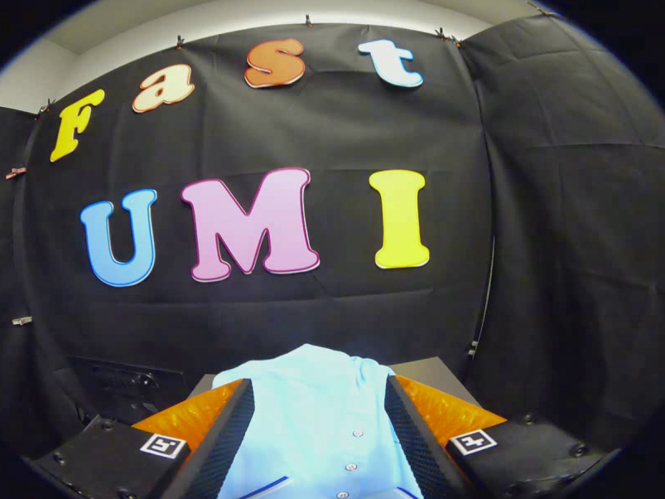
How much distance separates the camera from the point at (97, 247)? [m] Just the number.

0.63

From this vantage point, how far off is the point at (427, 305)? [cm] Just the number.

73

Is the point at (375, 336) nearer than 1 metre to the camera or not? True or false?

true

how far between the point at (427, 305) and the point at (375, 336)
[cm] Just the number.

18

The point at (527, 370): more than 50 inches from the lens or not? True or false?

false

